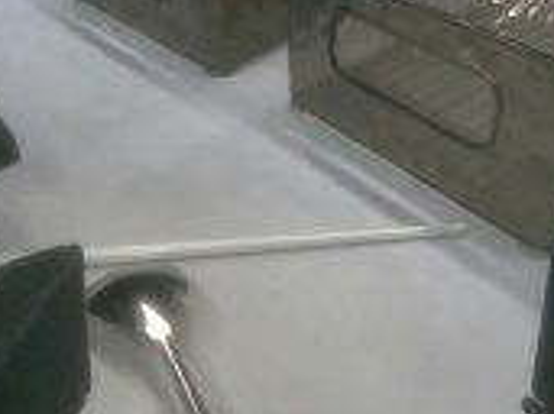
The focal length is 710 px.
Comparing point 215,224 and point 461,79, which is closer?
point 461,79

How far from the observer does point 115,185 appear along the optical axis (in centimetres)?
30.6

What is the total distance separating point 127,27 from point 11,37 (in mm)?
68

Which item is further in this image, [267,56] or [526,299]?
[267,56]

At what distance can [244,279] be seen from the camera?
262 mm

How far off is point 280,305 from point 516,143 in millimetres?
100

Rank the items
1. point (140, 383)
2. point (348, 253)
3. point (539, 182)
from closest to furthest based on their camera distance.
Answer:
point (140, 383) → point (539, 182) → point (348, 253)

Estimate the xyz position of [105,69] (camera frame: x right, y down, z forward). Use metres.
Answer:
(-0.093, -0.074, 0.379)

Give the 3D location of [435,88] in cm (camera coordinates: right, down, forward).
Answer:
(5.9, -4.4, 27.0)

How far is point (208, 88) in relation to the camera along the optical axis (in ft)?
1.187

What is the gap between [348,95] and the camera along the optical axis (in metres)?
0.310

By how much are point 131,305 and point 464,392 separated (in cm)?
11.4

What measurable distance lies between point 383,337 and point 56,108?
208mm

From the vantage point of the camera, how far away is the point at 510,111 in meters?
0.243

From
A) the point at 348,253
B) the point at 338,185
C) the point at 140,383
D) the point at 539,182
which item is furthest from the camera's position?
the point at 338,185

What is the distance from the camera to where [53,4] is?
44.0 cm

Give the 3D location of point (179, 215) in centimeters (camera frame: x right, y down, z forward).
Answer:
(-4.0, 0.4, 29.0)

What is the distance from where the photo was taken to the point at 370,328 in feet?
0.796

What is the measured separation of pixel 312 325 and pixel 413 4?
119 millimetres

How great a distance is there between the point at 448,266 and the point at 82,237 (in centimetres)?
14.3

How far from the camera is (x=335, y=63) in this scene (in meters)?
0.303

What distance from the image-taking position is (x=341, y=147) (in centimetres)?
32.0

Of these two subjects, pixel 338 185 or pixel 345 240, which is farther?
pixel 338 185
